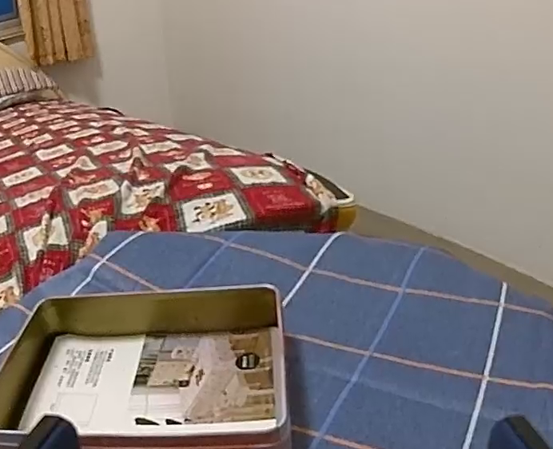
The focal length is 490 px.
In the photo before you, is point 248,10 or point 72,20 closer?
point 248,10

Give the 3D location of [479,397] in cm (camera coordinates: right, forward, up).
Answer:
(14.1, 30.3, -11.7)

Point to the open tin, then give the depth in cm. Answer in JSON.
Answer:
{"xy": [151, 388], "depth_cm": 33.4}

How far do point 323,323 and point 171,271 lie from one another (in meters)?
0.158

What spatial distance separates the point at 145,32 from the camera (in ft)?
7.893

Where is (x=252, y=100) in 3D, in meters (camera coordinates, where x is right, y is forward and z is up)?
(-0.105, 2.072, 0.539)

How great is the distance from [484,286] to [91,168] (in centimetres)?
67.7

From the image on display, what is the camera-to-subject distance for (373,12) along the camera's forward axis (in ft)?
4.770

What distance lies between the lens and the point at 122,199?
0.619m

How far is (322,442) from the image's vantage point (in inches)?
11.18

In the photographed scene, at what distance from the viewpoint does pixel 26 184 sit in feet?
2.651

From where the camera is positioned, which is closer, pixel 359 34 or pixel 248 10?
pixel 359 34

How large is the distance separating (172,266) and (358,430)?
25.2 cm

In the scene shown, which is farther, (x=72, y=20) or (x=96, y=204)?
(x=72, y=20)

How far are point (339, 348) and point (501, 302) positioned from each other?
152 millimetres

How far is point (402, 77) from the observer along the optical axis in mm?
1463

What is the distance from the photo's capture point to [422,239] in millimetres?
1617

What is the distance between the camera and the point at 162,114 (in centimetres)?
262.1
